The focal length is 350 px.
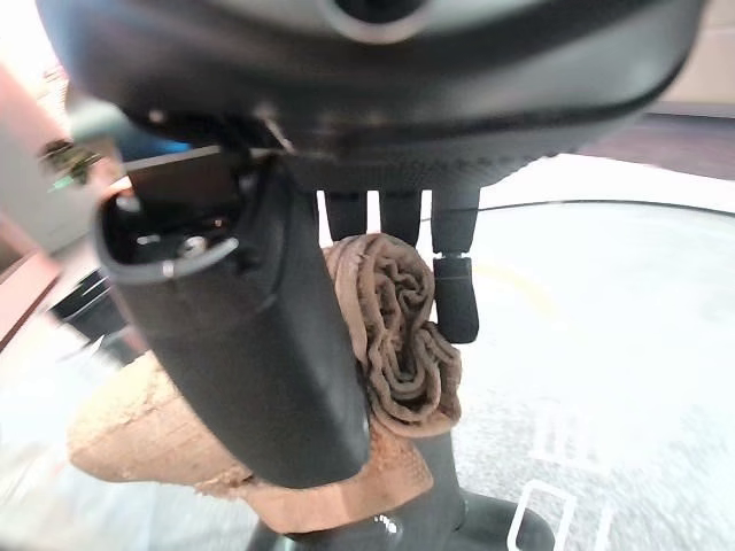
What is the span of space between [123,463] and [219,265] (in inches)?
5.66

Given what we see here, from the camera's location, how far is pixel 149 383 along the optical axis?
0.476 ft

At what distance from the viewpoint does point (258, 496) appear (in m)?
0.12

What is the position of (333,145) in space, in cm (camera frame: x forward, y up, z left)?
(5.3, 2.1, 0.5)

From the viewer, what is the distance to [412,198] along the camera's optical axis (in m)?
0.12

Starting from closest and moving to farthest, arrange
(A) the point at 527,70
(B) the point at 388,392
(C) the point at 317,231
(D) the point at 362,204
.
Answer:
(A) the point at 527,70 → (C) the point at 317,231 → (B) the point at 388,392 → (D) the point at 362,204

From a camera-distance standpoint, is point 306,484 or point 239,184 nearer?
point 239,184

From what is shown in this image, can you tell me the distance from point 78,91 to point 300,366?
0.180 feet

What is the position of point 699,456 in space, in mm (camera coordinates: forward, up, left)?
(102, -52, -100)

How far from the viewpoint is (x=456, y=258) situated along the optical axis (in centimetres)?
12.3

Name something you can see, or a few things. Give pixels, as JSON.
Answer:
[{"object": "bunched cloth", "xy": [396, 346]}]

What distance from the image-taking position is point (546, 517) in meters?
0.11

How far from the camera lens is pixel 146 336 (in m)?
0.06

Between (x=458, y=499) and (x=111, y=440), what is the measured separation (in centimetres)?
14.2

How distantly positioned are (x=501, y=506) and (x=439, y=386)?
0.05 metres

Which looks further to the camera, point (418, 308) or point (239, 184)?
point (418, 308)

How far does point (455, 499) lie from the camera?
0.12 metres

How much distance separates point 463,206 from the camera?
115 mm
